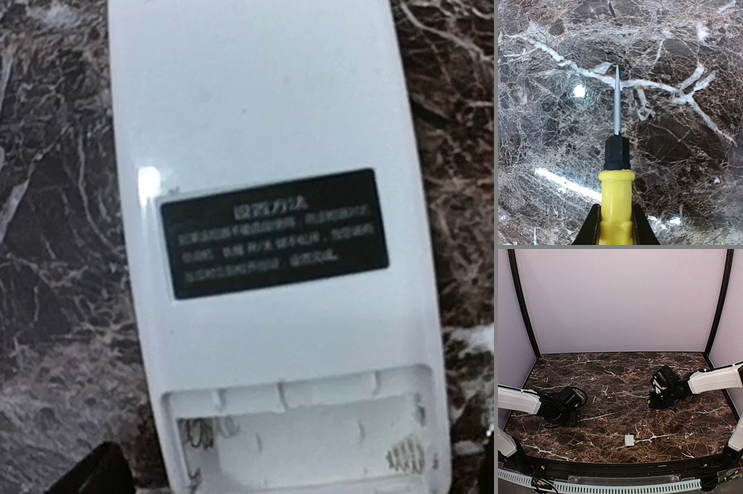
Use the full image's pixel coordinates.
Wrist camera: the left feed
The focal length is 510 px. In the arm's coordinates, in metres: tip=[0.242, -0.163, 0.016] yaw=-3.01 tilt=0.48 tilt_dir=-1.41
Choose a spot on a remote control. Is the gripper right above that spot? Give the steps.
Remote control: at (263, 184)
Where the gripper would land: (309, 469)
Offset right in the picture ≈ -0.007 m
Offset up in the picture ≈ 0.056 m
Picture right, in the arm's axes = (cos(yaw), sin(yaw)) = (cos(-3.01), sin(-3.01)) = (-0.991, -0.131)
Picture up, in the arm's axes = (-sin(yaw), cos(yaw)) = (0.131, -0.991)
Move = offset right · picture right + offset up · picture up = -0.007 · (-0.991, -0.131) + 0.056 · (0.131, -0.991) = (0.014, -0.055) m
Goal = tip + move = (0.242, -0.163) + (0.014, -0.055) = (0.256, -0.218) m
Length of the move = √(0.014² + (-0.055)²) = 0.057 m
Lined up (within 0.02 m)? 0.057 ≥ 0.02, so no
